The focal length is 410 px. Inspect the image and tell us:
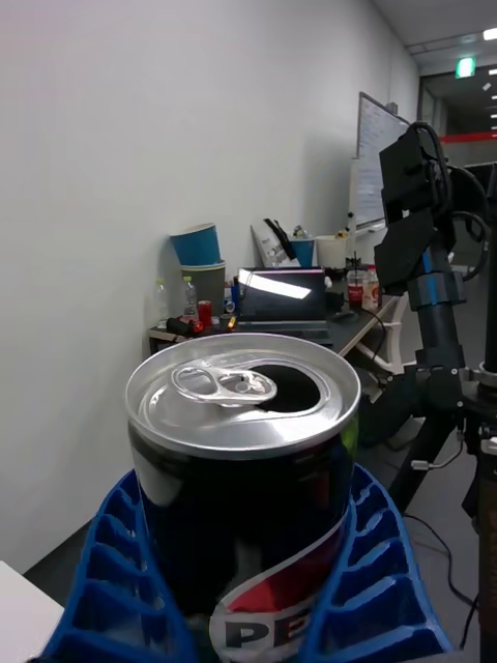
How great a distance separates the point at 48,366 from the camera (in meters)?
1.33

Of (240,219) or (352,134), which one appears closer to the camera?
(240,219)

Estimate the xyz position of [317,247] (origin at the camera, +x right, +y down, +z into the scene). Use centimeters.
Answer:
(46.6, -56.2, 261.0)

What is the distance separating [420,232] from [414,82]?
236.92 inches

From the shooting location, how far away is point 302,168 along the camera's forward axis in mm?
2739

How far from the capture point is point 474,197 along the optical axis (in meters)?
0.36

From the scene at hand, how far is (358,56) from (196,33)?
224.1cm

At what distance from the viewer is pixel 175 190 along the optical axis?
1716mm

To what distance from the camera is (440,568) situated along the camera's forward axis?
141.3cm

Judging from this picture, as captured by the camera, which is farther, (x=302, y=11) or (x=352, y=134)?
(x=352, y=134)

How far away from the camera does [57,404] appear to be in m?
1.39

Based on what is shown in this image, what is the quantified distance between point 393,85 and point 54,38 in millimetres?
4240

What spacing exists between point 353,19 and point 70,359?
11.022 feet

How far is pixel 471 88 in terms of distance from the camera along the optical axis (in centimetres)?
536.2

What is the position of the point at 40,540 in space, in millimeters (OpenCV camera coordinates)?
(-721, 728, 1421)

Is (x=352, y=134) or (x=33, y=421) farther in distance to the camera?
(x=352, y=134)

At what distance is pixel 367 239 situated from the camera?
350.9cm
